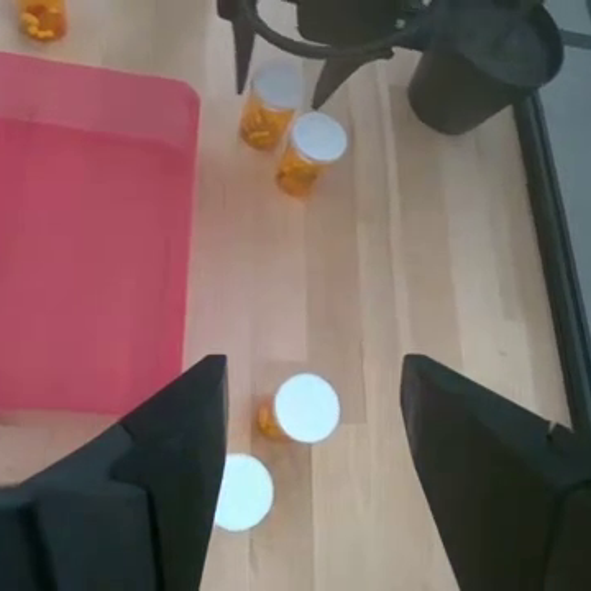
Input: Would the gripper be moving away from the white cap at (245,494) if it traveled left?
Output: No
Input: In the picture, do the jaws of the gripper sit to the left or to the right of the black pot at (463,87)?
Output: Left
Input: In the image, should the white cap at (245,494) move up or down to reach the black pot at (463,87)?
Output: Up
